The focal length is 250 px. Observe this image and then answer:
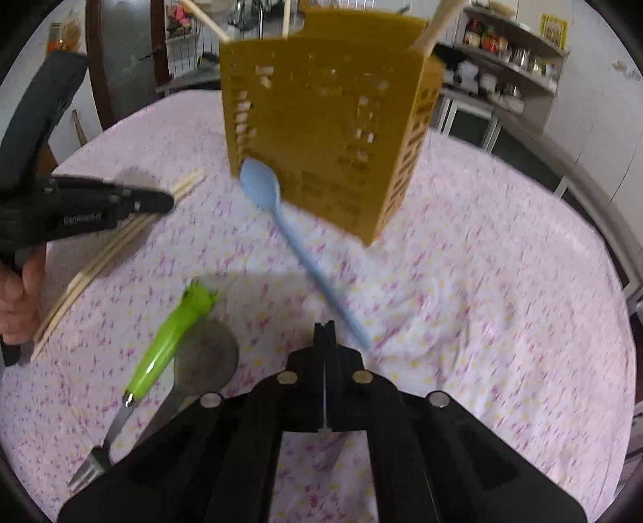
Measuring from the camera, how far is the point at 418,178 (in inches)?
9.98

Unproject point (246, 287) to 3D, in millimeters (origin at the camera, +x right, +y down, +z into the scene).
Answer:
(-50, 14, 157)

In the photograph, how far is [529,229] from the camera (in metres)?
0.23

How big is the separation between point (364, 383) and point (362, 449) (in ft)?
0.20

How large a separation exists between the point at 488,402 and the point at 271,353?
14.4cm

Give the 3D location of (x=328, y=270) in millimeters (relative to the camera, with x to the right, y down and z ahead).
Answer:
(4, 4, 170)

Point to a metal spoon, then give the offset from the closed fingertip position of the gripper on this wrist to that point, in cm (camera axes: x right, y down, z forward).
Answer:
[205, 358], offset (-6.7, 1.6, -0.7)

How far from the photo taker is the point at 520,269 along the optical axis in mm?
186

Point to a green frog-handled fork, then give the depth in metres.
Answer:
[169, 338], 0.117 metres

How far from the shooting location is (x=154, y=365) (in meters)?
0.11

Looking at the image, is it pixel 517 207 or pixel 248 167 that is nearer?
pixel 248 167

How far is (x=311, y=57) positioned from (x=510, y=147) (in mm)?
1291

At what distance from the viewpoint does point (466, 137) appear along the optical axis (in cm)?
100.0

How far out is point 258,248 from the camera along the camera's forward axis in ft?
0.58

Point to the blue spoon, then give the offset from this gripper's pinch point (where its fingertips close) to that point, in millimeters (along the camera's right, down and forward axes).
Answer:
(261,187), offset (-51, -100, 64)

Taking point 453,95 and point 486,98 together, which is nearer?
point 453,95

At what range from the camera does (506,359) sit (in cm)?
13.2

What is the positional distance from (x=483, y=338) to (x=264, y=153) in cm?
22.1

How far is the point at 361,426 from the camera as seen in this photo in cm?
6.7

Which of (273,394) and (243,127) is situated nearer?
(273,394)

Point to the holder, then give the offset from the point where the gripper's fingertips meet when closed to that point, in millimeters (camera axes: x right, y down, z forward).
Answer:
(322, 121), offset (-1, -128, 9)
